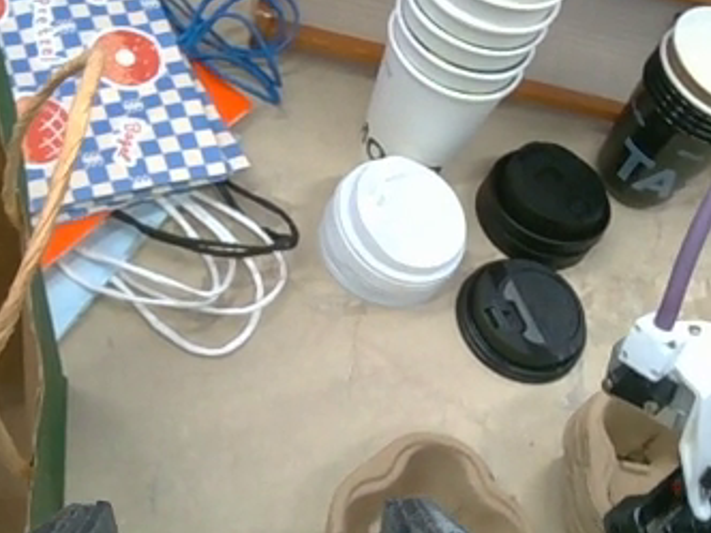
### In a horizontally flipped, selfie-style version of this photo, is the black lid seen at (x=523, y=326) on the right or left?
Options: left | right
left

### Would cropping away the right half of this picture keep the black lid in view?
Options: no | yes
no

